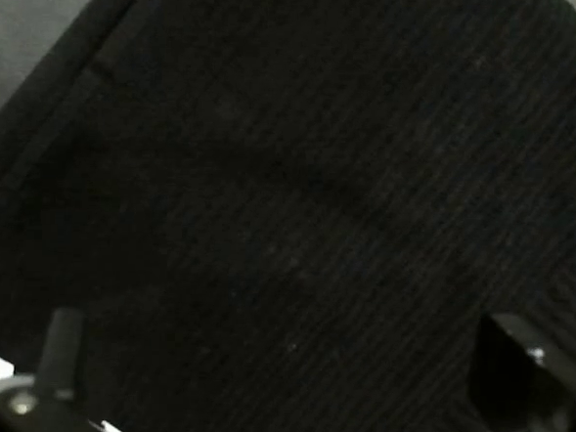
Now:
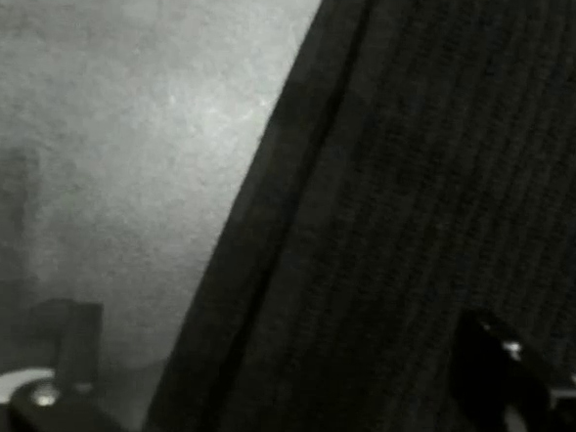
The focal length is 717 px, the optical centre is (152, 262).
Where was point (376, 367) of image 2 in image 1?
[212, 61]
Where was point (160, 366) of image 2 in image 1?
[79, 13]
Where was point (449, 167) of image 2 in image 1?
out of view
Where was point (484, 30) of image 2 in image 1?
out of view
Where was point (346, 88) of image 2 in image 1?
out of view
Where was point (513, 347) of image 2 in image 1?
on the gripper
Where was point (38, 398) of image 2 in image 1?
on the gripper
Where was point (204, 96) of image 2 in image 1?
out of view
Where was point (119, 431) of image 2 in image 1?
on the gripper
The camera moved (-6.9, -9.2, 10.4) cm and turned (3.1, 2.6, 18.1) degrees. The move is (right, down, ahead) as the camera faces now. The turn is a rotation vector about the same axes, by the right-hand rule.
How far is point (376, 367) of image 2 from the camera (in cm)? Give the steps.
Match in image 1: (212, 61)
Lens distortion: small
With the camera's turn undone = (212, 61) rotated by (-3.1, -2.6, -18.1) degrees = (121, 98)
Parallax in y = 98 - 367 = -269 px
Pixels from centre = 98 - 262 = -164 px
Depth = (focal length · move down - pixels from centre · move ahead) / parallax = (717 · (-9.2) - (-164) · 10.4) / (-269) = (-6596.4 - (-1705.6)) / (-269) = -4890.8 / (-269) = 18.2 cm
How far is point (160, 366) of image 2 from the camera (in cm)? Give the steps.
Match in image 1: (79, 13)
Lens distortion: small
With the camera's turn undone = (79, 13) rotated by (-3.1, -2.6, -18.1) degrees = (-19, 93)
Parallax in y = 93 - 366 = -273 px
Pixels from centre = 93 - 262 = -169 px
Depth = (focal length · move down - pixels from centre · move ahead) / parallax = (717 · (-9.2) - (-169) · 10.4) / (-273) = (-6596.4 - (-1757.6)) / (-273) = -4838.8 / (-273) = 17.7 cm
